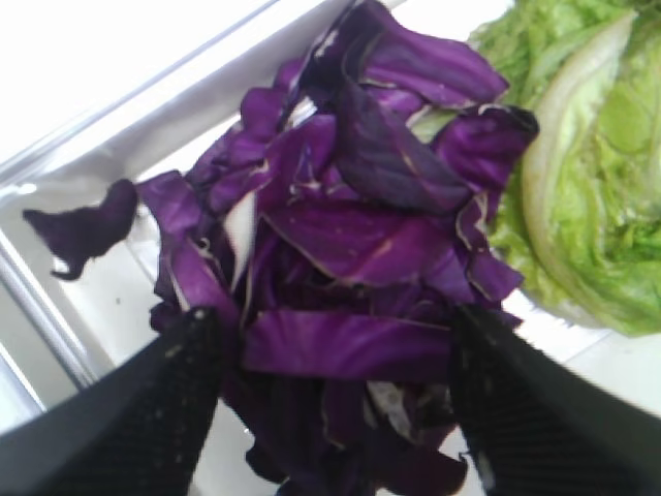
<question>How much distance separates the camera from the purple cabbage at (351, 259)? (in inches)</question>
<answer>4.8</answer>
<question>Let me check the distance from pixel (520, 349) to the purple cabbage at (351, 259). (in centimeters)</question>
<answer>4.3</answer>
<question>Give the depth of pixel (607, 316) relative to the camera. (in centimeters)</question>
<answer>14.6</answer>
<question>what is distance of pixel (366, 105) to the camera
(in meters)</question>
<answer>0.122</answer>
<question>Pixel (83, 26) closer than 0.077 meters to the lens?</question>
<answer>No</answer>
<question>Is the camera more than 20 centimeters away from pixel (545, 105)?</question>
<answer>No</answer>
